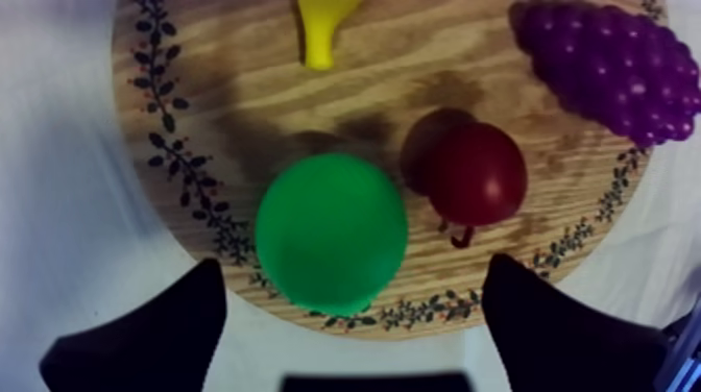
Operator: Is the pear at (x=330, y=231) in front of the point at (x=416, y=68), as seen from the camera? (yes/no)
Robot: Yes
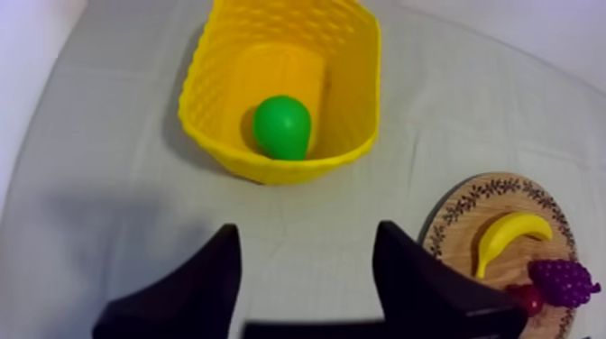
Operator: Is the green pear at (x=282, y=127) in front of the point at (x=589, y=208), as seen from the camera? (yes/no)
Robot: Yes
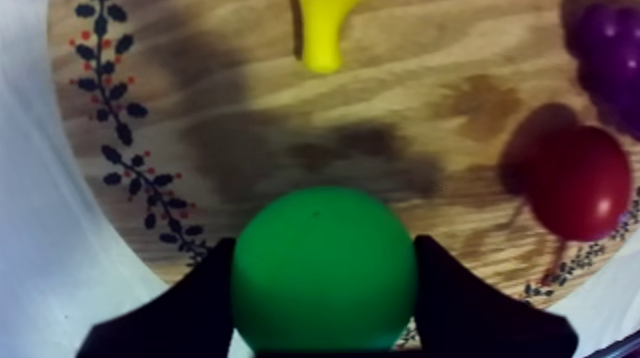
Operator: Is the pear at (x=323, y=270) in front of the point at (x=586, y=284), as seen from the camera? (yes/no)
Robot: Yes
